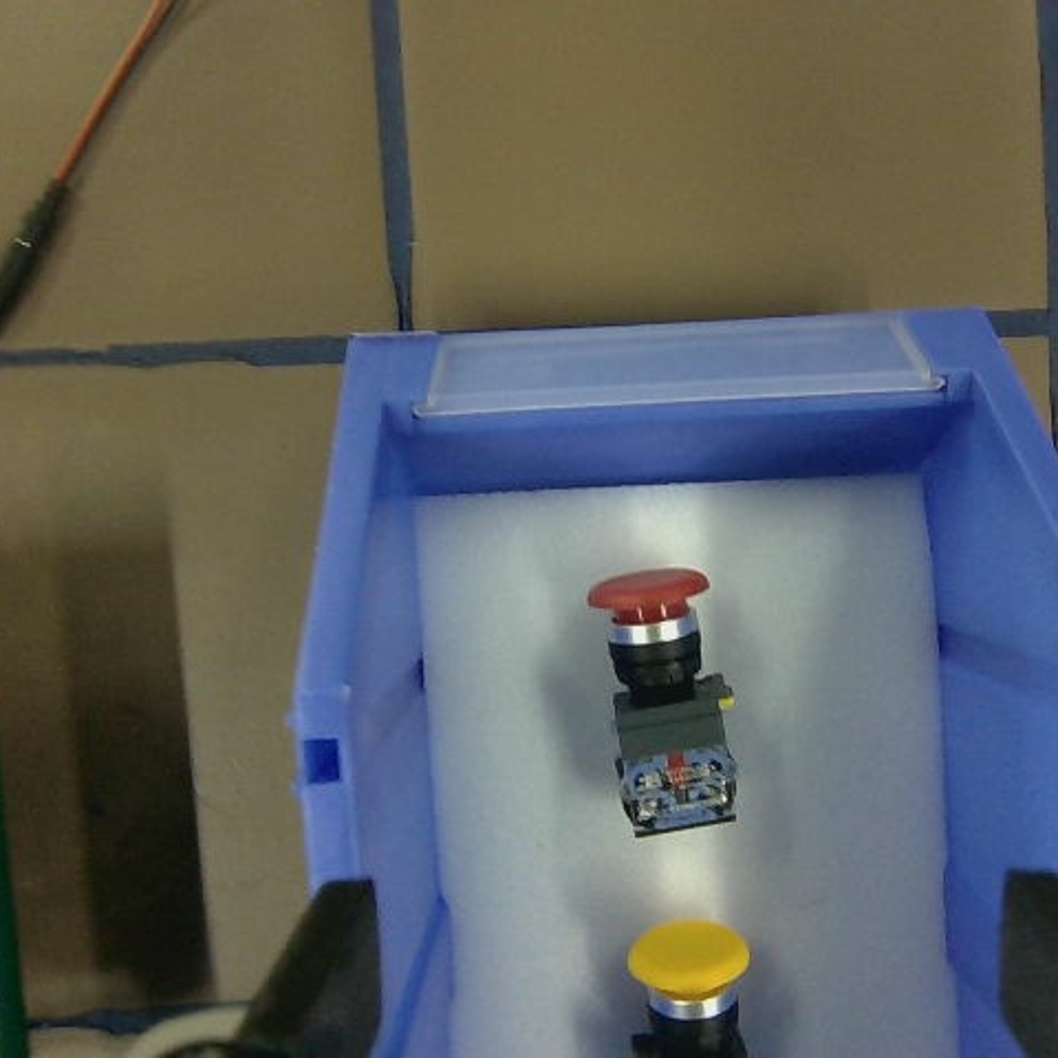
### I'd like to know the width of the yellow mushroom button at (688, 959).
~2.7 cm

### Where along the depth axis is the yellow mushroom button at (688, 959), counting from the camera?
~33.1 cm

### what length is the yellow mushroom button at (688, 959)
~3.9 cm

